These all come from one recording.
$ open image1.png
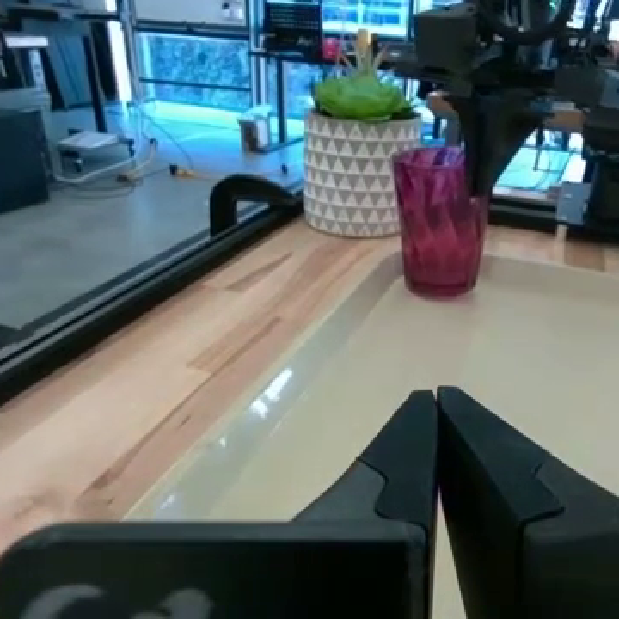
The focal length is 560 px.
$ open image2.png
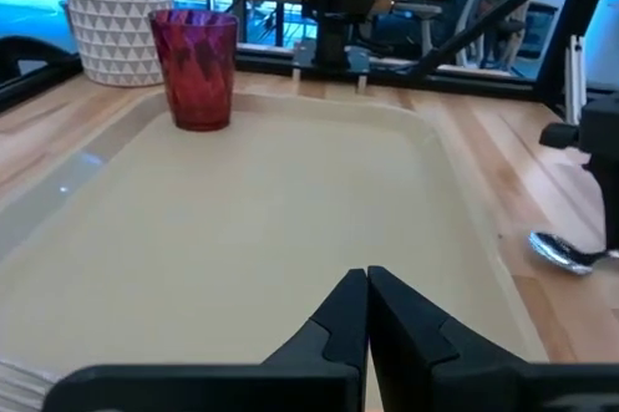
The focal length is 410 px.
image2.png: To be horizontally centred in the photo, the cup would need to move right.
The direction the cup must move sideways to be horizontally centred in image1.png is left.
